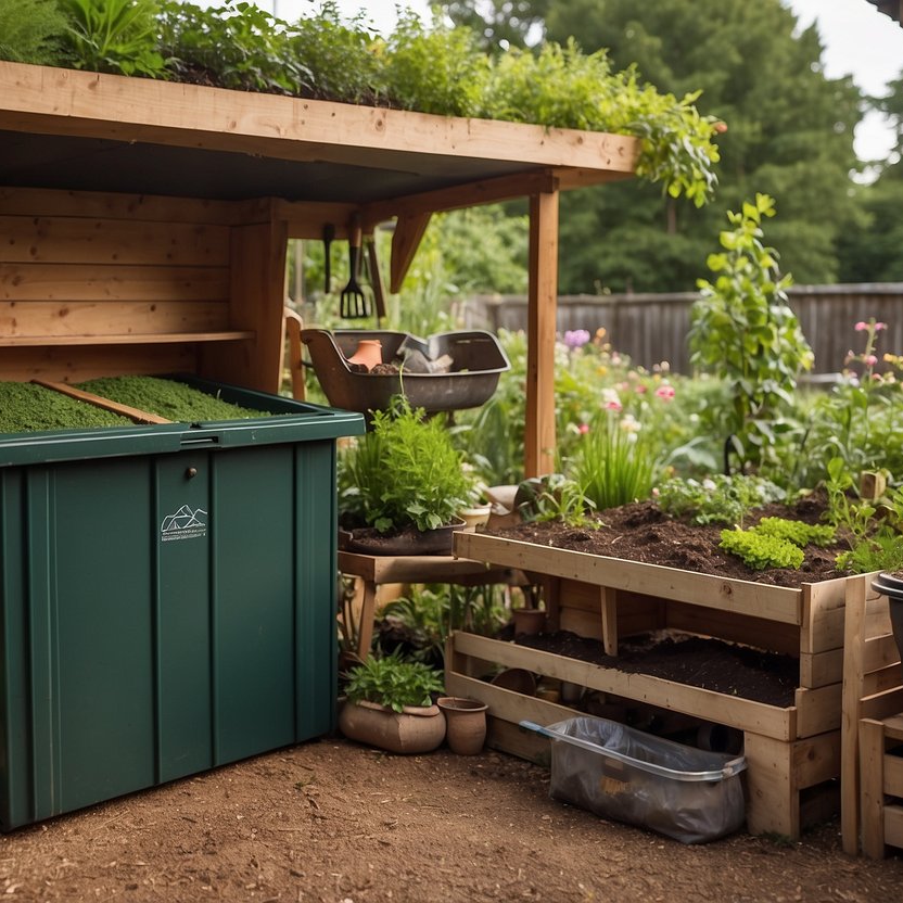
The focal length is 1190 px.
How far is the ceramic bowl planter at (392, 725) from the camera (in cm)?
408.6
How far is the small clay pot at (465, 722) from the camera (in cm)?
410.2
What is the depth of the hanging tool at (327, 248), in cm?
510.9
